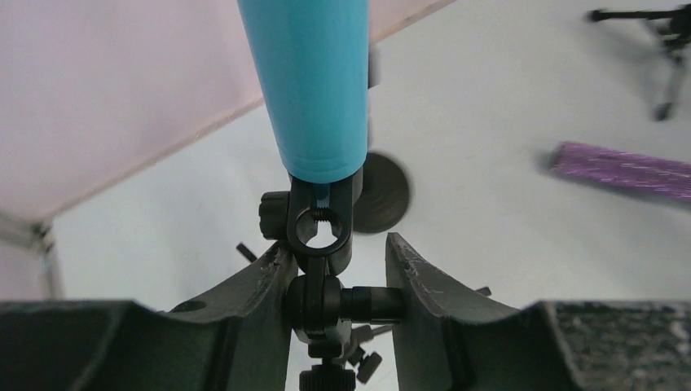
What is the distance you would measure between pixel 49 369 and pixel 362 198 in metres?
0.390

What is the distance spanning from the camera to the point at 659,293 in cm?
34.7

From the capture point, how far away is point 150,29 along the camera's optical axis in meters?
0.395

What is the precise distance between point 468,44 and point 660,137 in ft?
0.895

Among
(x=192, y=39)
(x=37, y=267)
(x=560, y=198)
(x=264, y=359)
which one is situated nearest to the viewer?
(x=264, y=359)

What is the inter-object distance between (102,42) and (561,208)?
1.784 ft

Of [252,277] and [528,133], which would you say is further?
[528,133]

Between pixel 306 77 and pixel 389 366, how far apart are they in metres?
0.331

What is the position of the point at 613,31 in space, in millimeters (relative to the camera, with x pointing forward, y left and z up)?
(501, -384, 238)

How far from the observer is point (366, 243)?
1.342 ft

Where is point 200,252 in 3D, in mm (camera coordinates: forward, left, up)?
(431, 181, -69)

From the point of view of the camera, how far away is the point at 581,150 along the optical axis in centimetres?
38.6

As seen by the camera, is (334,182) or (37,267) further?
(37,267)

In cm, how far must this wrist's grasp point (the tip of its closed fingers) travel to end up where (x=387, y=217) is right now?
26.4

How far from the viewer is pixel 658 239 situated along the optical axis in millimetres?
369

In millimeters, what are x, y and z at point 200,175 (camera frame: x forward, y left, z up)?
(482, 203, 28)

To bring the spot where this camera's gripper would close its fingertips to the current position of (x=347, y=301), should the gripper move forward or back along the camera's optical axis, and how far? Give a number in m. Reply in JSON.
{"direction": "back", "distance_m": 0.042}

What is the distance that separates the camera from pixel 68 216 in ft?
1.583

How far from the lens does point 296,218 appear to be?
0.391ft

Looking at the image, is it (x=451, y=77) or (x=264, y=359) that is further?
(x=451, y=77)

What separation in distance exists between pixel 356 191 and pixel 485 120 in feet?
1.282

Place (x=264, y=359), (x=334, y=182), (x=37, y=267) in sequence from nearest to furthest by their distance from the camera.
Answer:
(x=264, y=359), (x=334, y=182), (x=37, y=267)

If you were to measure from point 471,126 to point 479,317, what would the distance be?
0.438 metres

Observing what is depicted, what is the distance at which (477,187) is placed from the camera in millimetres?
422

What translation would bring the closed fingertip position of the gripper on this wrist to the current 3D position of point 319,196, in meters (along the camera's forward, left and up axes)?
(-0.024, 0.008, 0.019)

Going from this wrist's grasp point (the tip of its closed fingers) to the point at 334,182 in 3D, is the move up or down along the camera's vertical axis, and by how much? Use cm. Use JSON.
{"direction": "up", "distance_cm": 2.4}

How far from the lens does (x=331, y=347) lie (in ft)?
0.390
